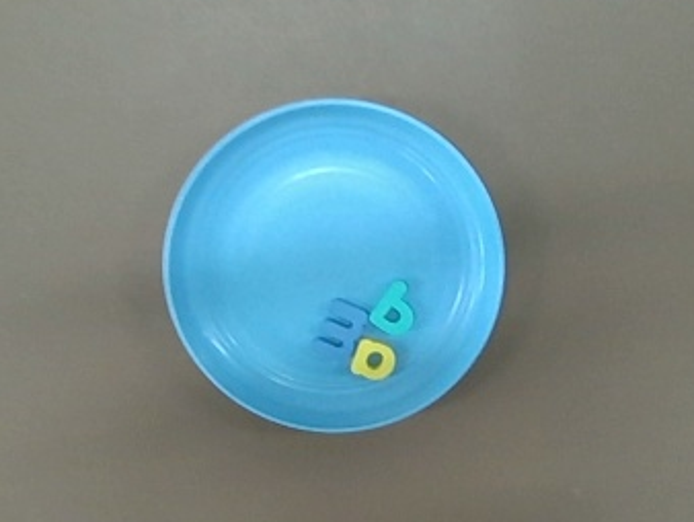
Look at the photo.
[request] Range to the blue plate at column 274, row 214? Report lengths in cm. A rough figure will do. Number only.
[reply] 48
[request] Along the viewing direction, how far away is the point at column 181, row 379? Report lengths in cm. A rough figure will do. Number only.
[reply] 50
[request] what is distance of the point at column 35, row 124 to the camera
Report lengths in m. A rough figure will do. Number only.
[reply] 0.47
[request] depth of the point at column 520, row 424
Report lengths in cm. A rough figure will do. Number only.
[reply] 51
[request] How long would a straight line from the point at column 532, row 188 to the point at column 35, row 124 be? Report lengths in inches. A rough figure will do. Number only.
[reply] 12
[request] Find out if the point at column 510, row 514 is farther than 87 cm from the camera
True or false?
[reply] False
